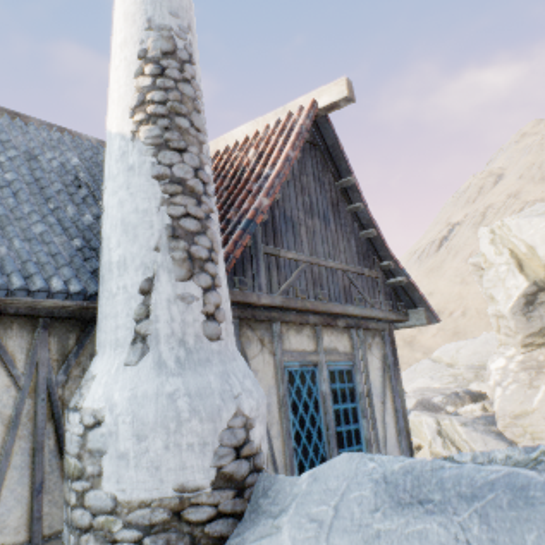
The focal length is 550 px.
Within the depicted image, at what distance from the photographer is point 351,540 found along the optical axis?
381 cm

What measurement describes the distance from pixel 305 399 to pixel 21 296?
142 inches

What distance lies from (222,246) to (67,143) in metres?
3.48

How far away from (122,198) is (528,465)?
154 inches

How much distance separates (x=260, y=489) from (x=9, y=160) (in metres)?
4.44

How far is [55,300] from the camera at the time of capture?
15.2 ft

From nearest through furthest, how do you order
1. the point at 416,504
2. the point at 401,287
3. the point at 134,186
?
the point at 416,504 < the point at 134,186 < the point at 401,287

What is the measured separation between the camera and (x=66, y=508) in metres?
4.37

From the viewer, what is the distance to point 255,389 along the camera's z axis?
489 centimetres

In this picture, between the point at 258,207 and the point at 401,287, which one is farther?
the point at 401,287

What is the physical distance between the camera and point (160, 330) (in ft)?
14.8

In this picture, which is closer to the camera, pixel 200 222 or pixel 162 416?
pixel 162 416

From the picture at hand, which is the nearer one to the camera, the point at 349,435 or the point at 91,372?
the point at 91,372

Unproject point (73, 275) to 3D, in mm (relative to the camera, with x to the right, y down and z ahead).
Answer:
(-1824, 15, 4842)

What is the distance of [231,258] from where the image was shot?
5411mm

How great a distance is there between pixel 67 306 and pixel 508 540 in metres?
3.63

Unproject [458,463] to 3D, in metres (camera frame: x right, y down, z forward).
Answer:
(1.24, 1.27, 4.13)

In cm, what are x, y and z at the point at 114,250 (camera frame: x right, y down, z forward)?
(-142, -22, 476)

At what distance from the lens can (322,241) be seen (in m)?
7.47

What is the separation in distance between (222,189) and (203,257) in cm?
261

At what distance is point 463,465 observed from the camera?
4.11m

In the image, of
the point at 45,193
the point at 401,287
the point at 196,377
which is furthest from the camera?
the point at 401,287

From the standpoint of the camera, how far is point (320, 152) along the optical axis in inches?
312
